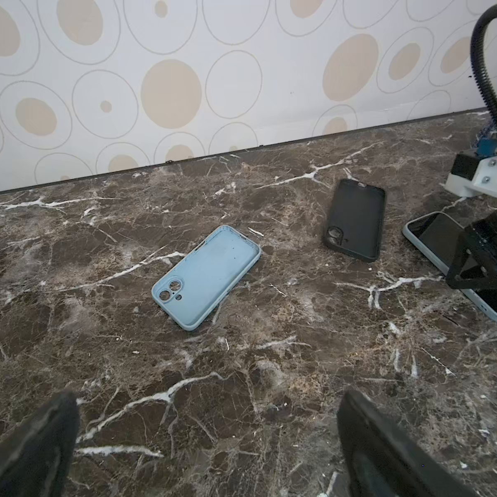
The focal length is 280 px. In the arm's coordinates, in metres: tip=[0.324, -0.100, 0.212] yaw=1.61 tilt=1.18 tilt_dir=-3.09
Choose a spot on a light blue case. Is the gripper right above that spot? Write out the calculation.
Light blue case: pixel (190, 290)
Going straight down, the gripper lands at: (214, 469)
Gap right in the picture ~ -0.024 m
Gap up in the picture ~ 0.170 m
Picture right, in the arm's axes = (cos(yaw), sin(yaw)) = (cos(1.61), sin(1.61)) = (-0.039, 0.999)
Picture up, in the arm's axes = (-sin(yaw), cos(yaw)) = (-0.999, -0.039)
Move = gap right * picture right + gap up * picture up = -0.024 * (-0.039, 0.999) + 0.170 * (-0.999, -0.039) = (-0.169, -0.031) m
New position = tip + move = (0.324, -0.100) + (-0.169, -0.031) = (0.155, -0.131) m
Distance to move = sqrt((-0.169)**2 + (-0.031)**2) = 0.172 m
Lined up (within 0.02 m)? 0.172 >= 0.02, so no
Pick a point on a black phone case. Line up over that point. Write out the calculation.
Black phone case: pixel (353, 232)
Going straight down, the gripper lands at: (214, 469)
Gap right in the picture ~ 0.207 m
Gap up in the picture ~ 0.251 m
Picture right, in the arm's axes = (cos(yaw), sin(yaw)) = (cos(1.61), sin(1.61)) = (-0.039, 0.999)
Picture up, in the arm's axes = (-sin(yaw), cos(yaw)) = (-0.999, -0.039)
Move = gap right * picture right + gap up * picture up = 0.207 * (-0.039, 0.999) + 0.251 * (-0.999, -0.039) = (-0.259, 0.197) m
New position = tip + move = (0.324, -0.100) + (-0.259, 0.197) = (0.065, 0.097) m
Distance to move = sqrt((-0.259)**2 + 0.197**2) = 0.325 m
Lined up to begin with (within 0.02 m)? 0.325 >= 0.02, so no
